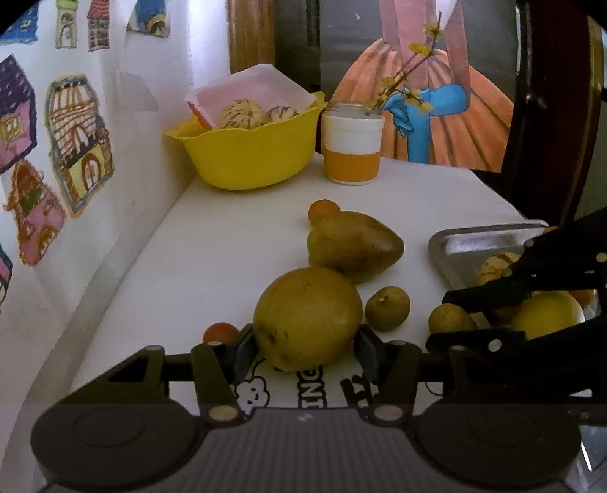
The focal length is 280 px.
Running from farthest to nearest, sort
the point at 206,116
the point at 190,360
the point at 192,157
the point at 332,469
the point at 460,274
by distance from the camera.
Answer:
the point at 192,157
the point at 206,116
the point at 460,274
the point at 190,360
the point at 332,469

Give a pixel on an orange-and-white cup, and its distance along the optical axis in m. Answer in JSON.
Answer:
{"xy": [351, 152], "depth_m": 0.336}

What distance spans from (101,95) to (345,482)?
11.22 inches

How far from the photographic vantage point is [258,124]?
270 mm

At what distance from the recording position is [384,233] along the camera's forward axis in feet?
0.642

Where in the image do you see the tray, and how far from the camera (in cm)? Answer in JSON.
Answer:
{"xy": [486, 243], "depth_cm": 24.4}

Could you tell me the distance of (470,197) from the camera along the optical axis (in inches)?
13.69

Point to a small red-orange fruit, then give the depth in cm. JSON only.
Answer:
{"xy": [220, 332], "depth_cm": 15.3}

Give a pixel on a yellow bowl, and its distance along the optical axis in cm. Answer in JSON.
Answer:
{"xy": [247, 152], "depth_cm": 28.9}

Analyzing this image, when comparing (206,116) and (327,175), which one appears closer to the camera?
(206,116)

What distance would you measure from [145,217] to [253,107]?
168 mm

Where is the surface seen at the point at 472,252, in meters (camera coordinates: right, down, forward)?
(0.162, -0.011, 0.239)

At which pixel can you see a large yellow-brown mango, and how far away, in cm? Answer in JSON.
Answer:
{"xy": [307, 319], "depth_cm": 13.1}

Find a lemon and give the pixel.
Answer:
(546, 313)

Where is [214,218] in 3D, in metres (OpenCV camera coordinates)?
(-0.102, -0.051, 0.301)

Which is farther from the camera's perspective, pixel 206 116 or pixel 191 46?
pixel 191 46

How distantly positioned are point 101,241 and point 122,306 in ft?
0.185

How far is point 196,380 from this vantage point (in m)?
0.077

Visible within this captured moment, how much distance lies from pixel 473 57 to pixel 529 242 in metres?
0.734

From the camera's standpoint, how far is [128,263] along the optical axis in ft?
0.755

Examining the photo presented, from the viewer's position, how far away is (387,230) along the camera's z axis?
0.201 meters

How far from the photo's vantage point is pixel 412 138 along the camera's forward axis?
66.7 cm

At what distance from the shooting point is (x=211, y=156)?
0.294m
